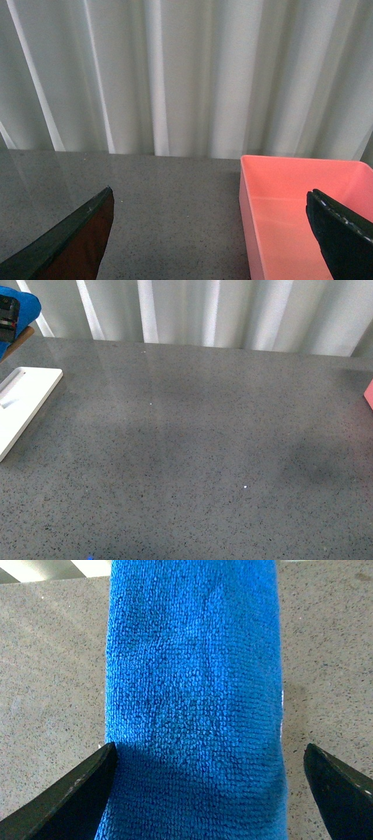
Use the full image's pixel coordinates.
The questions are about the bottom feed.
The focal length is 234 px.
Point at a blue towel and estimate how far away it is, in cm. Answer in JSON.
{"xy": [192, 705], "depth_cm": 9.2}
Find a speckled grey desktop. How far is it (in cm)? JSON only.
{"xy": [52, 676], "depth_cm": 32.6}
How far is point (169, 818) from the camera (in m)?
0.09
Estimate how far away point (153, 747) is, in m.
0.09
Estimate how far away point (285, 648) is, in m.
0.25
